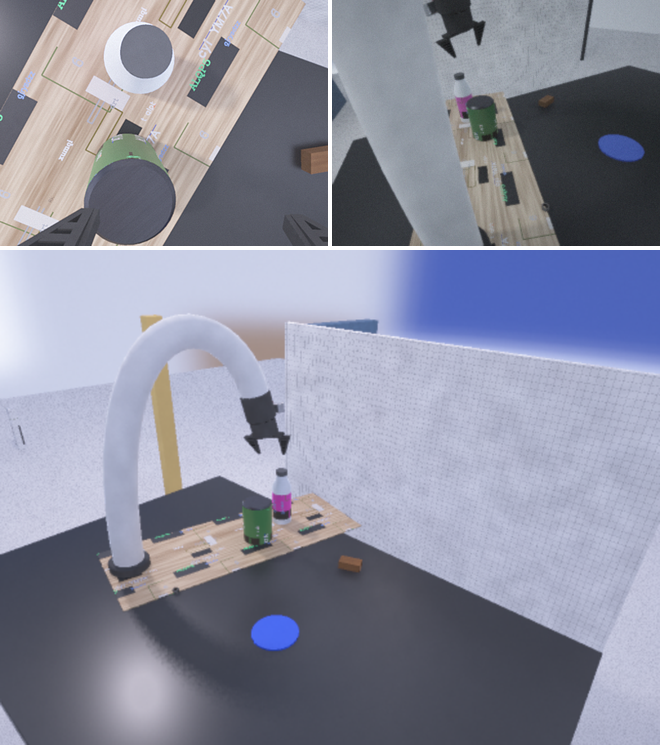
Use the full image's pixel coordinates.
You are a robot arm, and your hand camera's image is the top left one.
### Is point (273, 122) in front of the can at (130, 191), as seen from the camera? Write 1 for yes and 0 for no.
0

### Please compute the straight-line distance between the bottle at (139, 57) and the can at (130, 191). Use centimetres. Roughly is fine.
About 11 cm

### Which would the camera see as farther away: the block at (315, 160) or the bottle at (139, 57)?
The block

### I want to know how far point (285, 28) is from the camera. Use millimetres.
About 326 mm

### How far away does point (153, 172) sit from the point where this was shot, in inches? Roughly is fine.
About 8 in

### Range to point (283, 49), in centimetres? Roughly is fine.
About 101 cm

